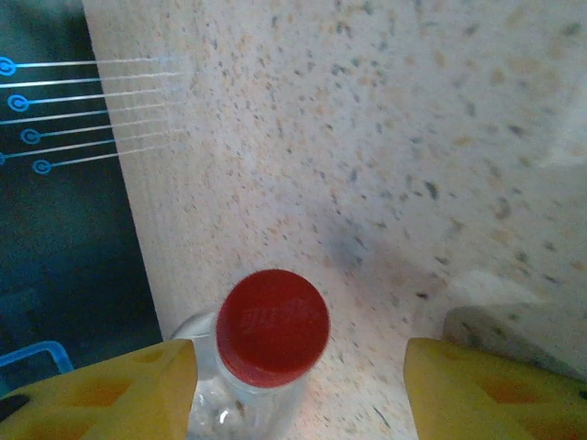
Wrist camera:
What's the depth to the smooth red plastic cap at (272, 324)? approximately 9.3 cm
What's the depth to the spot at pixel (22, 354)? approximately 51.2 cm
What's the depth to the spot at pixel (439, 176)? approximately 7.8 cm
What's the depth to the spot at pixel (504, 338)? approximately 7.6 cm
